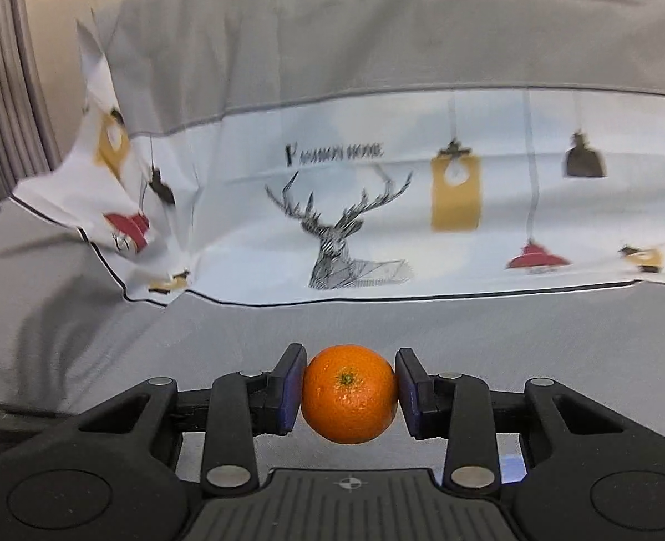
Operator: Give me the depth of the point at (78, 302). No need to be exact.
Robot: Maybe 41 centimeters.
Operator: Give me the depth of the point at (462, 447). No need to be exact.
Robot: Maybe 7 centimeters.
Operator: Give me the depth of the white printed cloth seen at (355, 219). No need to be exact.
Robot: Maybe 53 centimeters.
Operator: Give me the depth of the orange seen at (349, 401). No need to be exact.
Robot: Maybe 12 centimeters.
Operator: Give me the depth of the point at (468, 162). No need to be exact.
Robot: Maybe 49 centimeters.
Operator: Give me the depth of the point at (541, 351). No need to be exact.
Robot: Maybe 35 centimeters.
